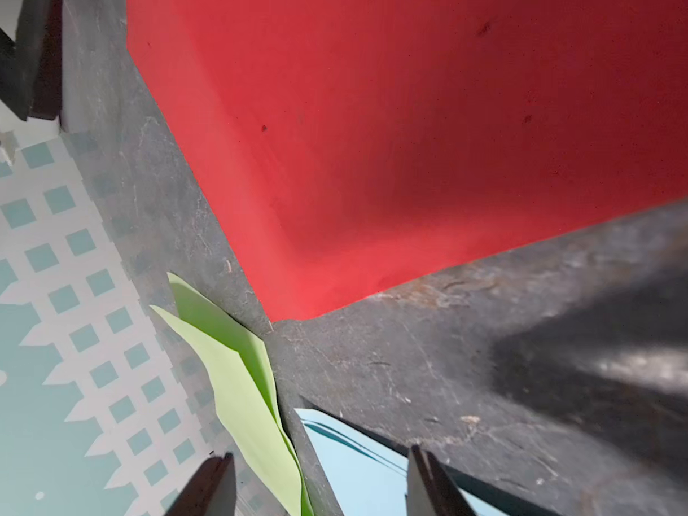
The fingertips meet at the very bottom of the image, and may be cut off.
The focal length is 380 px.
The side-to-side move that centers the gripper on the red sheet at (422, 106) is 0.022 meters right.
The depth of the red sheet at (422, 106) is 0.079 meters.
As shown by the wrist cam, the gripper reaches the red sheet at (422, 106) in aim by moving up.
